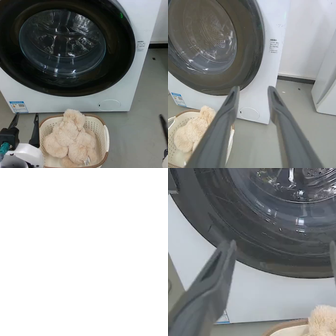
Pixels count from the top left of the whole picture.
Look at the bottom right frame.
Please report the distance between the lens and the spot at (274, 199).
About 464 millimeters.
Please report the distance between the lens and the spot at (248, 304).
About 621 millimeters.
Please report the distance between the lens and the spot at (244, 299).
About 611 millimeters.
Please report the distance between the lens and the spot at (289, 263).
About 475 millimeters.
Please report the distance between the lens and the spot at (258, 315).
About 648 millimeters.
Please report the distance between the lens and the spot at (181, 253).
About 526 millimeters.
